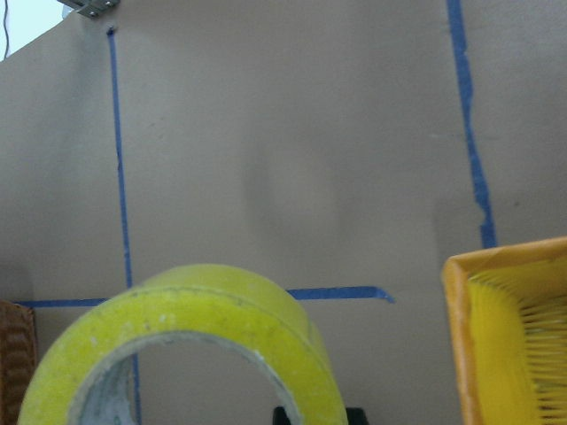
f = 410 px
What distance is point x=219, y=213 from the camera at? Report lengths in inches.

16.9 in

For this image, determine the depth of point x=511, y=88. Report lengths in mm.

293 mm

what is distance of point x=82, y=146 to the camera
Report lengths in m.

0.558 m

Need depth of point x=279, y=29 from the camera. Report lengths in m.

0.399 m

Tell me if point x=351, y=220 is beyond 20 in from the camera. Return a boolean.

false

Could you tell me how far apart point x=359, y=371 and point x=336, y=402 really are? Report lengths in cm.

24.3 cm

